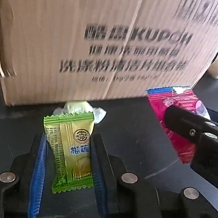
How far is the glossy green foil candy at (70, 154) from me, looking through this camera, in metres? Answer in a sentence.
Looking through the camera, the glossy green foil candy at (70, 154) is about 0.116 m away.

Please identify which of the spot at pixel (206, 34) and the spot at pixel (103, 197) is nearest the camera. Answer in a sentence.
Between the spot at pixel (206, 34) and the spot at pixel (103, 197), the one closer to the camera is the spot at pixel (103, 197).

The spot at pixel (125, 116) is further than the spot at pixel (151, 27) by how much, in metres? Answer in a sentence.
Along the optical axis, the spot at pixel (125, 116) lies beyond the spot at pixel (151, 27) by 0.071 m.

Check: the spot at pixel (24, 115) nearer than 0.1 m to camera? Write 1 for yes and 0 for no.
0

